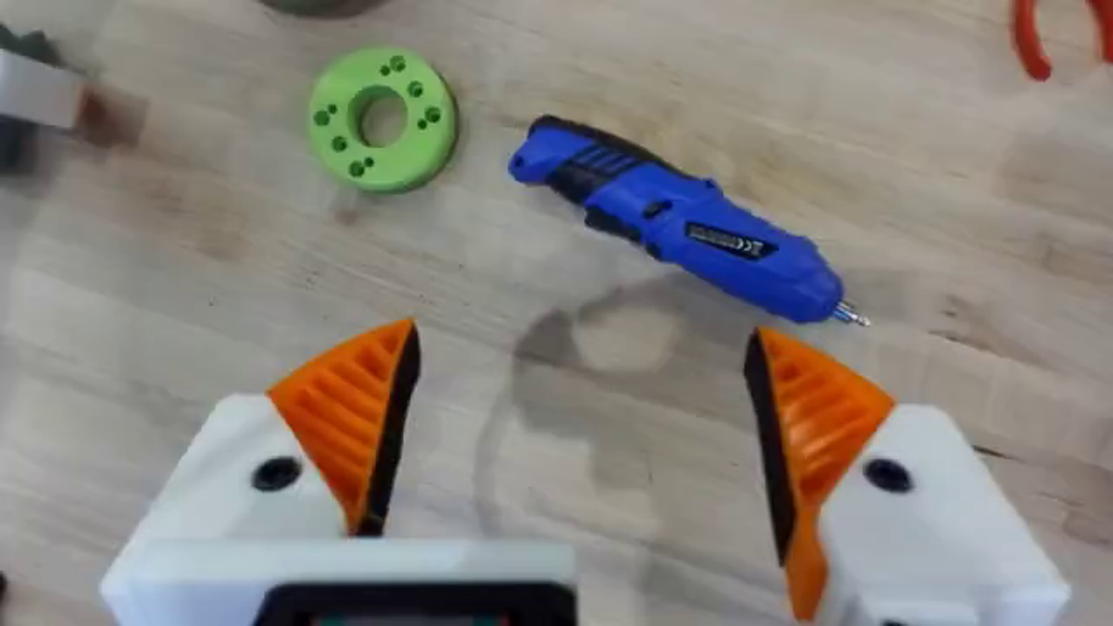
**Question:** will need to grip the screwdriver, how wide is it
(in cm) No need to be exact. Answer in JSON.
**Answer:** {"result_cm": 5}

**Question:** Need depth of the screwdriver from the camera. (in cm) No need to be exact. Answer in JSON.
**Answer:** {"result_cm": 36}

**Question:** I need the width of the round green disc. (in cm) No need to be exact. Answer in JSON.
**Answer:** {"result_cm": 9}

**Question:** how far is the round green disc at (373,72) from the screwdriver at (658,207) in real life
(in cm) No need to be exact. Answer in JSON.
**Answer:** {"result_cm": 19}

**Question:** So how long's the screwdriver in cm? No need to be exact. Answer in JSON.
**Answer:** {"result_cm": 20}

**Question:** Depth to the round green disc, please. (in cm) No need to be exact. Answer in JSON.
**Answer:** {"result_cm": 39}

